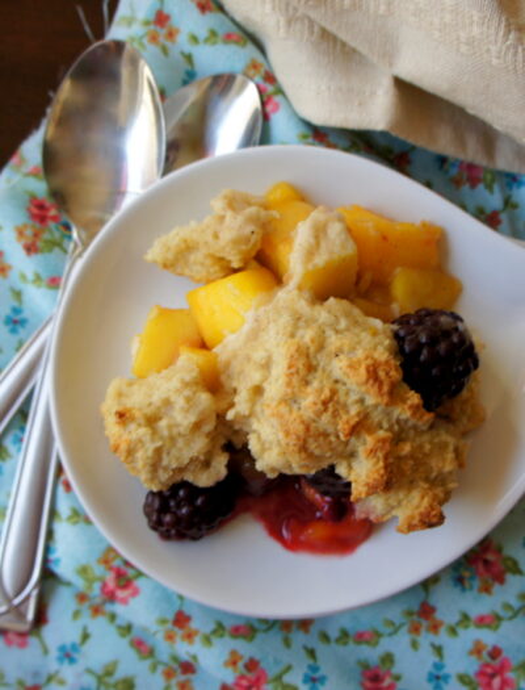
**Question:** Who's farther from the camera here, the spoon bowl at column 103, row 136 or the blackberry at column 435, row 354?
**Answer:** spoon bowl

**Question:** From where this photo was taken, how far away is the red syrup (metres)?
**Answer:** 0.318

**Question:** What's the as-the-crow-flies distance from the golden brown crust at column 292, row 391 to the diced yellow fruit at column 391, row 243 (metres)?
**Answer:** 0.057

